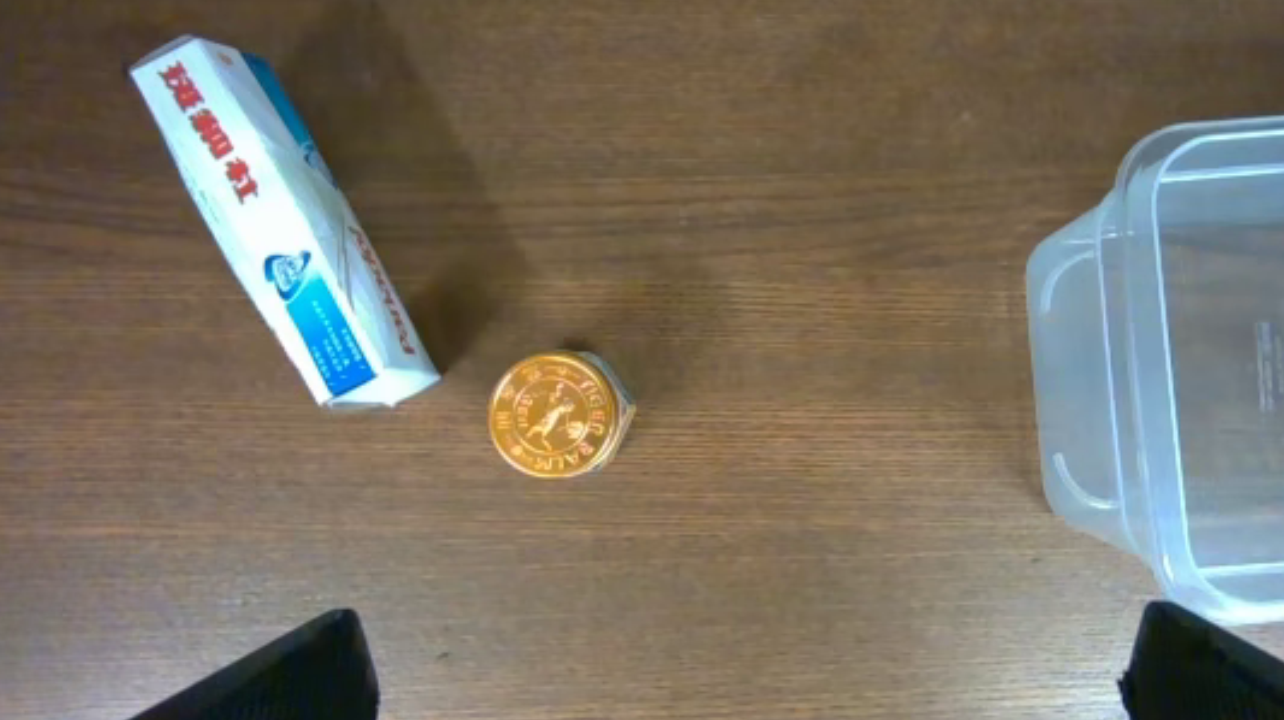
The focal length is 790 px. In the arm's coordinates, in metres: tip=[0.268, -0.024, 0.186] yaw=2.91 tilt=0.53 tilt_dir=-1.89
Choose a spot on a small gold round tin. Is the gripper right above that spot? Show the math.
Small gold round tin: at (560, 405)
Spot straight below the gripper: (731, 500)
Offset right in the picture ≈ -0.053 m
Offset up in the picture ≈ 0.034 m
Picture right, in the arm's axes = (cos(yaw), sin(yaw)) = (cos(2.91), sin(2.91)) = (-0.973, 0.230)
Picture up, in the arm's axes = (-sin(yaw), cos(yaw)) = (-0.230, -0.973)
Move = offset right * picture right + offset up * picture up = -0.053 * (-0.973, 0.230) + 0.034 * (-0.230, -0.973) = (0.044, -0.045) m
Target = tip + move = (0.268, -0.024) + (0.044, -0.045) = (0.312, -0.069) m
Distance to move = sqrt(0.044^2 + (-0.045)^2) = 0.063 m
Lined up (within 0.02 m)? 0.063 >= 0.02, so no
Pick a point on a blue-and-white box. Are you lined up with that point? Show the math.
Blue-and-white box: at (266, 193)
Spot straight below the gripper: (731, 500)
Offset right in the picture ≈ -0.145 m
Offset up in the picture ≈ 0.098 m
Picture right, in the arm's axes = (cos(yaw), sin(yaw)) = (cos(2.91), sin(2.91)) = (-0.973, 0.230)
Picture up, in the arm's axes = (-sin(yaw), cos(yaw)) = (-0.230, -0.973)
Move = offset right * picture right + offset up * picture up = -0.145 * (-0.973, 0.230) + 0.098 * (-0.230, -0.973) = (0.119, -0.129) m
Target = tip + move = (0.268, -0.024) + (0.119, -0.129) = (0.387, -0.153) m
Distance to move = sqrt(0.119^2 + (-0.129)^2) = 0.176 m
Lined up (within 0.02 m)? 0.176 >= 0.02, so no
